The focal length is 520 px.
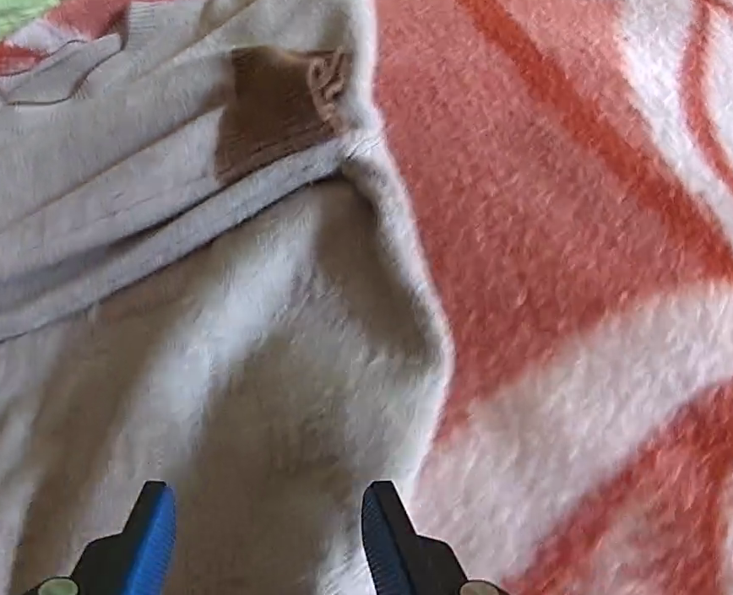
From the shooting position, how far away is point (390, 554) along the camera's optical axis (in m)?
0.090

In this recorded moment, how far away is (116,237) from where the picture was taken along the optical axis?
246 mm

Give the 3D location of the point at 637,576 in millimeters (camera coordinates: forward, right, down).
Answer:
(129, 89, 81)

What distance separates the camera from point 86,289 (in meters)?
0.247

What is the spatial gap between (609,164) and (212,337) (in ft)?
0.620

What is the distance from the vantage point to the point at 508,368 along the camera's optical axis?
176 mm

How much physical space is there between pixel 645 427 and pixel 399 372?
8.9 cm

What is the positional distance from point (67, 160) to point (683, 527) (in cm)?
37.5

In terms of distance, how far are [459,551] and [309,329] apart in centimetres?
9.9

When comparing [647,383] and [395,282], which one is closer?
[647,383]

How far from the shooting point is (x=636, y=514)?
0.460ft

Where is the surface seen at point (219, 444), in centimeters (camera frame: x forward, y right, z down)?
(17.9, -5.3, 5.3)

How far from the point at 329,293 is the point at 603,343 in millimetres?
107

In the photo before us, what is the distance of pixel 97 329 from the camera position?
0.243m

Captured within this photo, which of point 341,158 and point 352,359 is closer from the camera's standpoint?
point 352,359

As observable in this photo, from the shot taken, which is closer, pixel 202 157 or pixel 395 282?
pixel 395 282

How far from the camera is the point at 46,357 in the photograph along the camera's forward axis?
0.247 meters

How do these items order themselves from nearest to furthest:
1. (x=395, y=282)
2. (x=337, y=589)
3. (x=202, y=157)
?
(x=337, y=589), (x=395, y=282), (x=202, y=157)

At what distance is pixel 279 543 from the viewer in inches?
5.84

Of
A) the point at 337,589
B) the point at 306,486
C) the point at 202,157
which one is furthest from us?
the point at 202,157

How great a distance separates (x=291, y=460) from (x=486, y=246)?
0.110 meters

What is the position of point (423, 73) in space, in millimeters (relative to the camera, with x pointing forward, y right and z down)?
(252, 33, -116)

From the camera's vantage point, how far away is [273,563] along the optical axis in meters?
0.145
